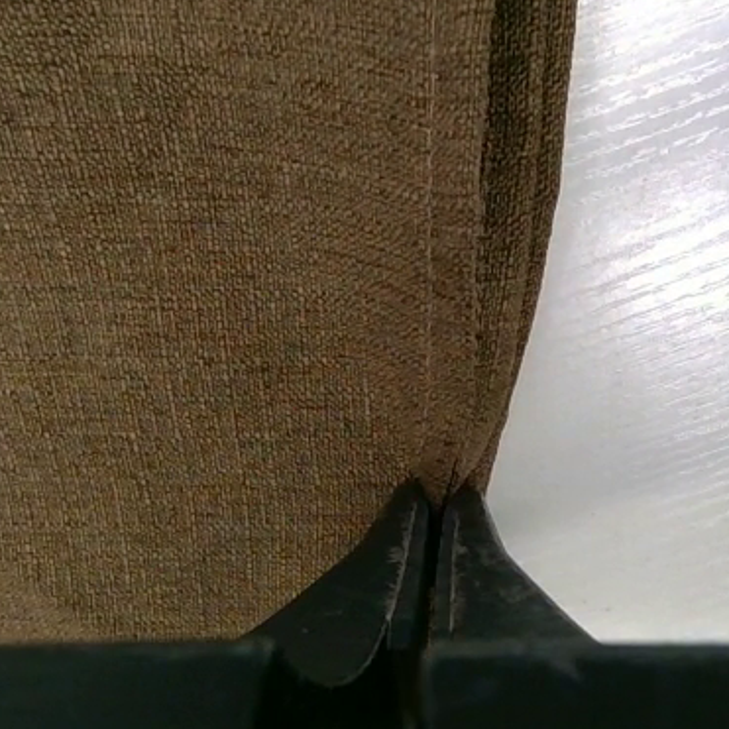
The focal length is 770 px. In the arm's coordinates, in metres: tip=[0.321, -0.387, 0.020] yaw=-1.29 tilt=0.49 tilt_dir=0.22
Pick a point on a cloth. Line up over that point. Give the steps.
Cloth: pixel (197, 215)
Where the gripper would land: (441, 501)
Gap right in the image ≈ -0.038 m
Gap up in the image ≈ 0.056 m
Image right, in the arm's axes = (cos(yaw), sin(yaw)) = (cos(-1.29), sin(-1.29)) = (0.277, -0.961)
Image up, in the arm's axes = (-sin(yaw), cos(yaw)) = (0.961, 0.277)
Move = gap right * image right + gap up * image up = -0.038 * (0.277, -0.961) + 0.056 * (0.961, 0.277) = (0.043, 0.052) m
Goal = tip + move = (0.321, -0.387) + (0.043, 0.052) = (0.364, -0.335) m
Length of the move = sqrt(0.043^2 + 0.052^2) = 0.067 m
Lined up before moving (within 0.02 m)? 0.067 >= 0.02, so no
